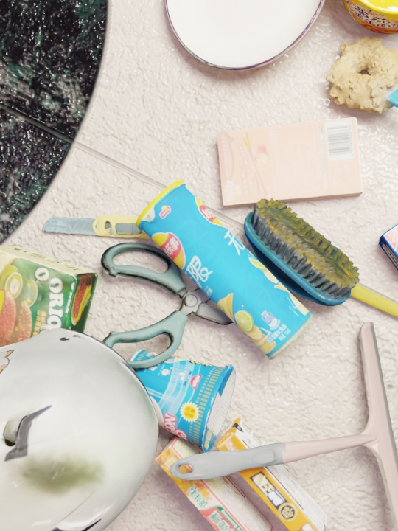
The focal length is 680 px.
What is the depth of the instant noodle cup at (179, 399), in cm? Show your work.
Opposite edges: (135, 372), (235, 372)
Actual size across the line of sight ≈ 11.1 cm
Size in pixels = 235 - 135 = 100 px
Distance from the camera = focal length * actual size / size in pixels = 680 * 11.1 / 100 = 75.5 cm
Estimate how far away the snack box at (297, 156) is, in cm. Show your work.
Opposite edges: (219, 170), (359, 157)
Actual size across the line of sight ≈ 15.8 cm
Size in pixels = sqrt((359 - 219)^2 + (170 - 157)^2) = 141 px
Distance from the camera = focal length * actual size / size in pixels = 680 * 15.8 / 141 = 76.2 cm
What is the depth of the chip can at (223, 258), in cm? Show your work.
Opposite edges: (155, 197), (294, 339)
Actual size across the line of sight ≈ 21.8 cm
Size in pixels = sqrt((294 - 155)^2 + (339 - 197)^2) = 199 px
Distance from the camera = focal length * actual size / size in pixels = 680 * 21.8 / 199 = 74.5 cm
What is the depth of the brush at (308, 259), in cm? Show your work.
Opposite edges: (248, 214), (349, 297)
Actual size across the line of sight ≈ 14.3 cm
Size in pixels = sqrt((349 - 248)^2 + (297 - 214)^2) = 131 px
Distance from the camera = focal length * actual size / size in pixels = 680 * 14.3 / 131 = 74.2 cm
